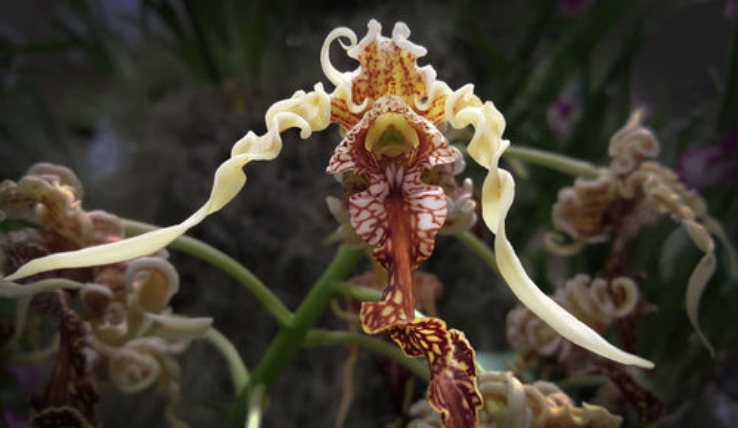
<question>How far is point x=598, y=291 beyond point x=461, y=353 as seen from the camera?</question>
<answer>66 millimeters</answer>
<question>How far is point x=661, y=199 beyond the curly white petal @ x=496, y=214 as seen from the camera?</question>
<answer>67 millimeters</answer>
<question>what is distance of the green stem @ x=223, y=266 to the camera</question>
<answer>258 millimeters</answer>
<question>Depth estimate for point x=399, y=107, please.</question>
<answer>225 millimeters</answer>
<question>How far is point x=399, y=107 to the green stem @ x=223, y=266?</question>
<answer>66 millimeters</answer>
